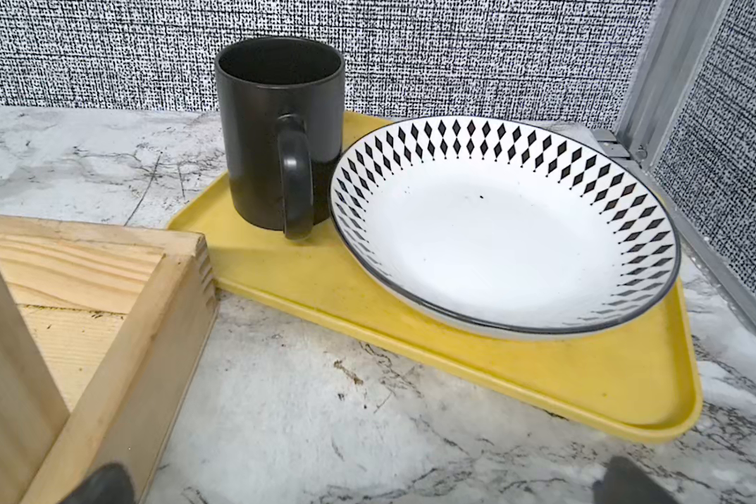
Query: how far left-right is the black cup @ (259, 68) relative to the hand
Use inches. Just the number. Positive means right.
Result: -2.8
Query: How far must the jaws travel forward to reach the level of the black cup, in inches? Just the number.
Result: 10.4
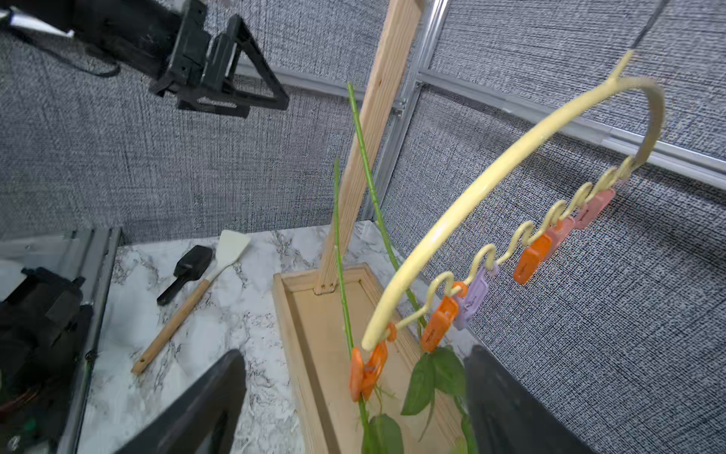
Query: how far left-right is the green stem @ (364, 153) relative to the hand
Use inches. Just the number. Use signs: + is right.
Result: 0.5
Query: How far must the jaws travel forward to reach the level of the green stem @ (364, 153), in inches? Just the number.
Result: 13.4
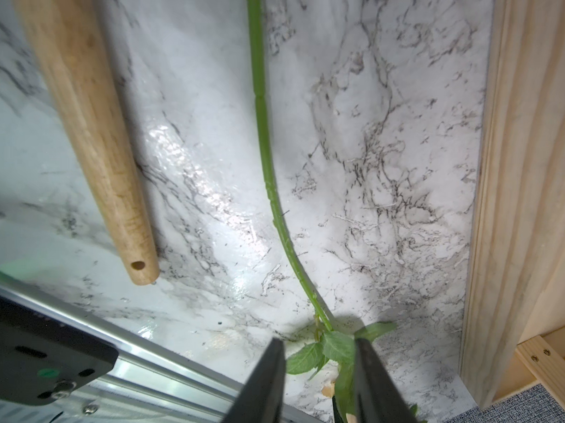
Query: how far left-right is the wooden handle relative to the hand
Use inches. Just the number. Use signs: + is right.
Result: -2.9
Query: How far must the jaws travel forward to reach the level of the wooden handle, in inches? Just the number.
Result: 0.9
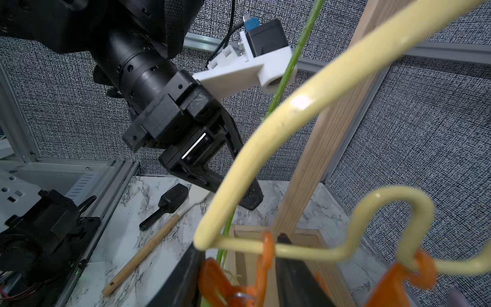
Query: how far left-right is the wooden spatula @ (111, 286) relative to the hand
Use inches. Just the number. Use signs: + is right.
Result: -9.2
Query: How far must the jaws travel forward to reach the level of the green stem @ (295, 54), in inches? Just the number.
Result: 3.4
